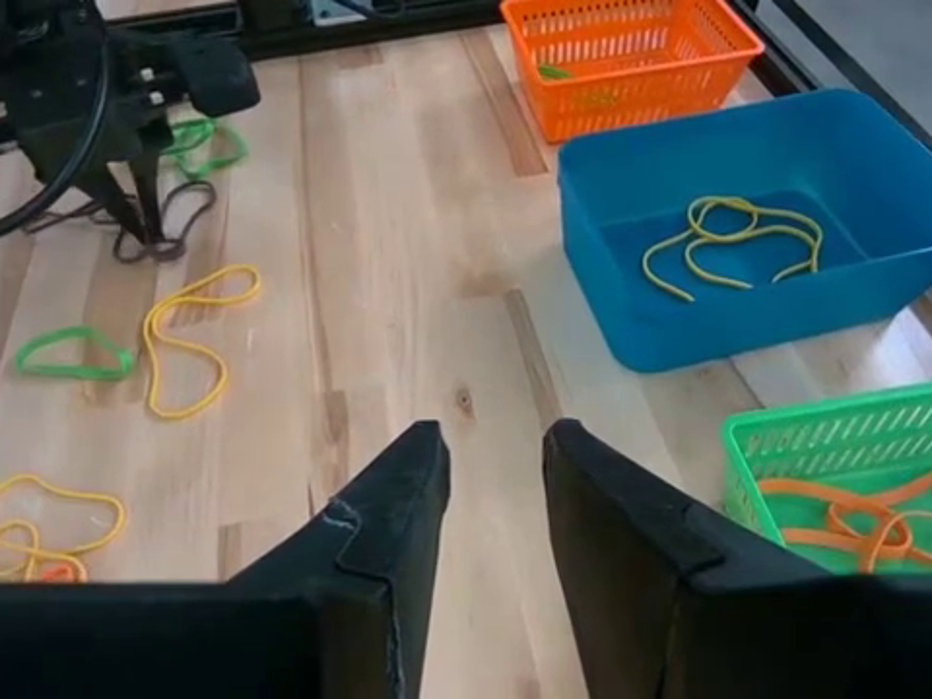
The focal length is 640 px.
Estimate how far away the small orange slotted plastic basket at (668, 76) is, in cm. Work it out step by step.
Actual size: about 14.4 cm
Opposite edges: (521, 70), (742, 70)
Size in pixels = 742 - 521 = 221 px
Depth = focal length * actual size / size in pixels = 640 * 14.4 / 221 = 41.7 cm
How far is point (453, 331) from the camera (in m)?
0.357
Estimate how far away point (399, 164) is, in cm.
44.5
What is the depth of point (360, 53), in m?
0.536
